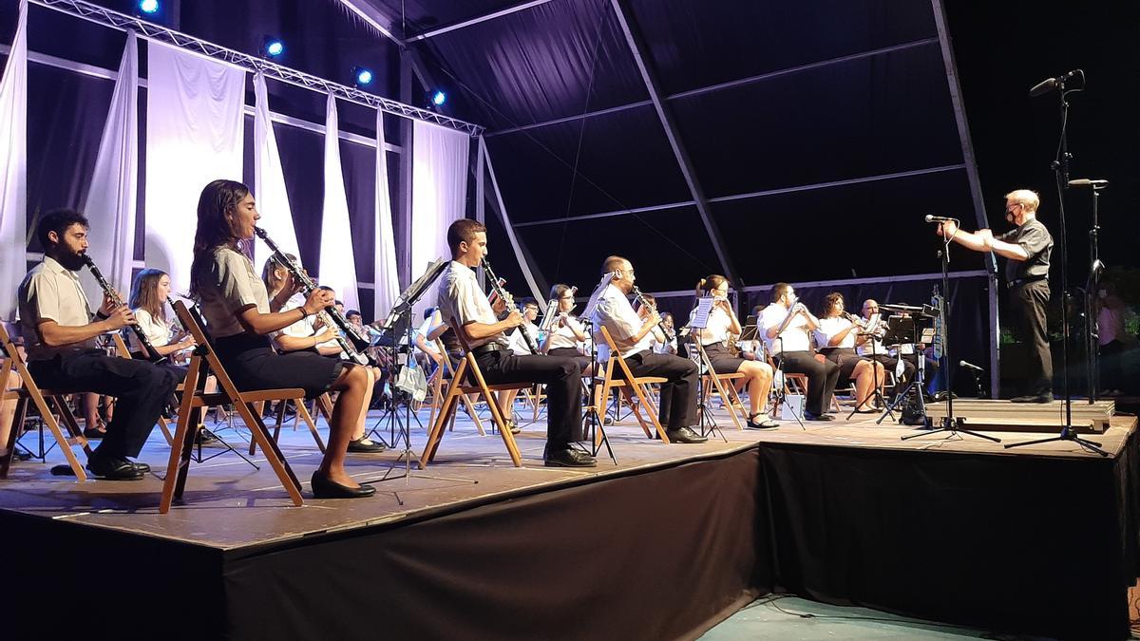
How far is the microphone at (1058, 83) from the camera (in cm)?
457.4
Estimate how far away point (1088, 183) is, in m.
5.473
